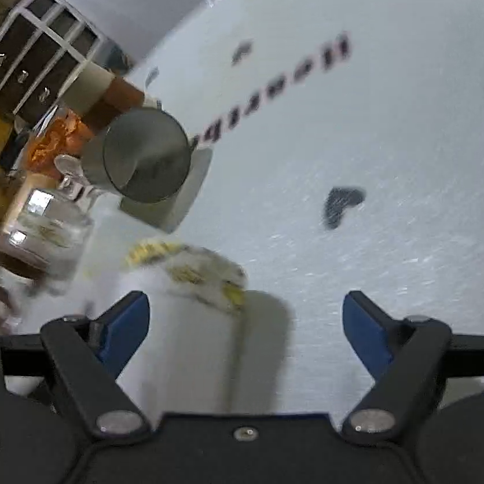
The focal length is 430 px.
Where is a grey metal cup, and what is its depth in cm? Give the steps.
Location: (139, 159)
Opposite edges: (122, 196), (154, 109)
Span in the image = √((154 - 122)² + (196 - 109)²) = 93 px
Real span ≈ 7.3 cm
Depth = focal length · real span / span in the image = 430 · 7.3 / 93 = 33.8 cm
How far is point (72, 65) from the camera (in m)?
1.142
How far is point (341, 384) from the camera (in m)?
0.149
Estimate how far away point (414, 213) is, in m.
0.169
